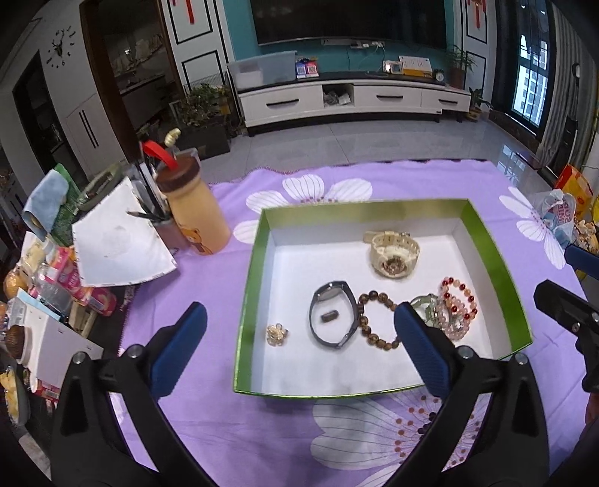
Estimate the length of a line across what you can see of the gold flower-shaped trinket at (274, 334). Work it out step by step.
Actual span ≈ 2.5 cm
Edge pixels: (265, 336), (288, 332)
Span in the image = √((288 − 265)² + (336 − 332)²) = 23 px
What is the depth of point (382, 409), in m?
0.171
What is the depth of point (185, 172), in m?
0.245
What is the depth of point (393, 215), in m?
0.275
